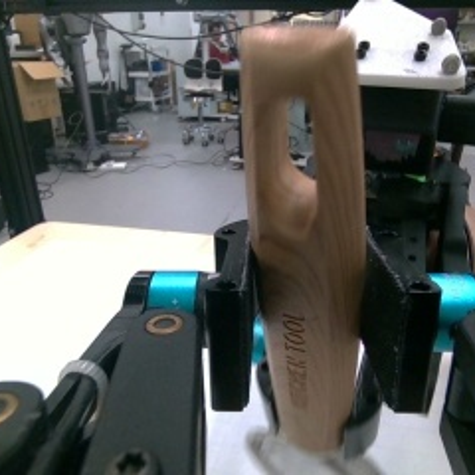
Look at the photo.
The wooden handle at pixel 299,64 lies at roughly 0.074m from the camera.
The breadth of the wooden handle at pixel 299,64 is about 0.023m.
